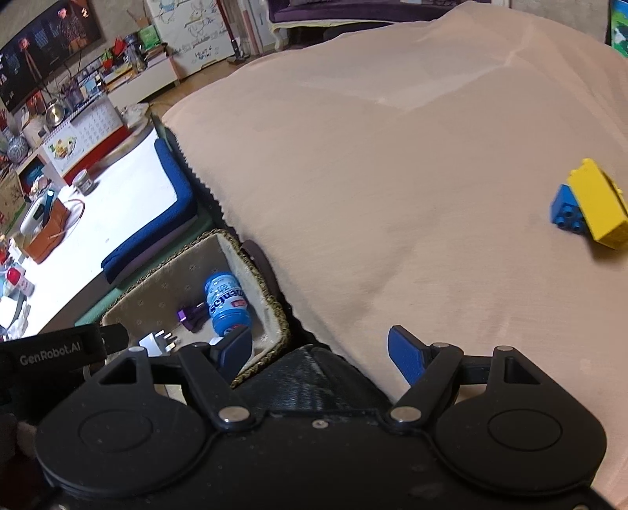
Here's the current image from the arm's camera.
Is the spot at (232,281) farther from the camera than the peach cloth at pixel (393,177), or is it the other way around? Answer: spot at (232,281)
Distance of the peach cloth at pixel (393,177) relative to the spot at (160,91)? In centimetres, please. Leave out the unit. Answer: 257.5
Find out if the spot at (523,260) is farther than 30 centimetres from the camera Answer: no
